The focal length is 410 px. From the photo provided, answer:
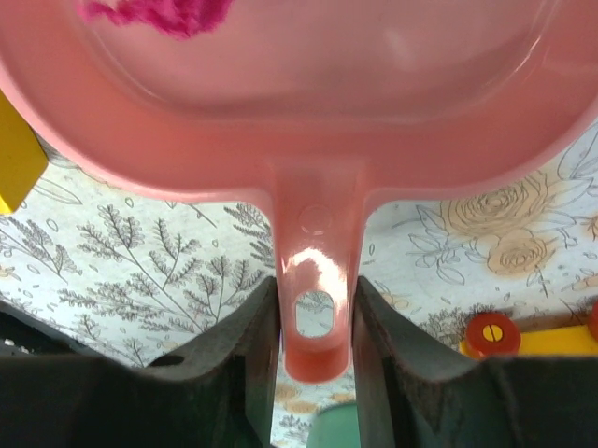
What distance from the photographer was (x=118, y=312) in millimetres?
216

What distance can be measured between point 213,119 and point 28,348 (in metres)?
0.211

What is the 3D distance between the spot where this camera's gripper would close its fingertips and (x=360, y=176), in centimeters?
5.0

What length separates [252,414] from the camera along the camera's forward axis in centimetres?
7.0

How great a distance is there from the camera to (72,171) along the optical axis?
14.5 cm

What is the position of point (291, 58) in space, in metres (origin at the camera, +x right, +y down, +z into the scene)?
(-0.002, -0.046, 0.113)

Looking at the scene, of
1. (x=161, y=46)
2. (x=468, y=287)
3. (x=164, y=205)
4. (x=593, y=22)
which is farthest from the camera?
(x=468, y=287)

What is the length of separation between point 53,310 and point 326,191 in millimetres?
177

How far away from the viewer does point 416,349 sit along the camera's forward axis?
75 millimetres

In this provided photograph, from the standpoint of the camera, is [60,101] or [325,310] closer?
[60,101]

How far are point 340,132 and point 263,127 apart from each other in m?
0.023

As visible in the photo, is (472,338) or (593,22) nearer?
(593,22)

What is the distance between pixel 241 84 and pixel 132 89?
1.21 inches

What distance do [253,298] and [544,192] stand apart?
118mm

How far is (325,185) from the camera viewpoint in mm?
115

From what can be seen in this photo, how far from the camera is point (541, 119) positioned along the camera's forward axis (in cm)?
10.2

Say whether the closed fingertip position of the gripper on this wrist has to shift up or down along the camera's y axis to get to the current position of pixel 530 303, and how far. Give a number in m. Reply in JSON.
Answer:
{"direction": "down", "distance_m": 0.023}

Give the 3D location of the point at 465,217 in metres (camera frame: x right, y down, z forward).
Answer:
(0.068, -0.003, 0.161)

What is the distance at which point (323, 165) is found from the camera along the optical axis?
0.113m

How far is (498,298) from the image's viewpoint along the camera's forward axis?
0.674ft

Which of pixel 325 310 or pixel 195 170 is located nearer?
pixel 195 170

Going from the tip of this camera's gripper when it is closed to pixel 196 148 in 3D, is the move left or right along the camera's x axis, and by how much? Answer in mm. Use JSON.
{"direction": "left", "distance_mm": 36}

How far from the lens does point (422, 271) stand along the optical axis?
18.8 centimetres

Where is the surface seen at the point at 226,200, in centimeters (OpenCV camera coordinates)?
(-1.9, -0.6, 10.9)

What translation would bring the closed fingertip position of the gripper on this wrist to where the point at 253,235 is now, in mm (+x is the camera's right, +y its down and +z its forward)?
(-26, -15, 21)

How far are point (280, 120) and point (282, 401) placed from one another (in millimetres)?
256

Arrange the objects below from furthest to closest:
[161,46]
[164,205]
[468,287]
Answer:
[468,287] → [164,205] → [161,46]
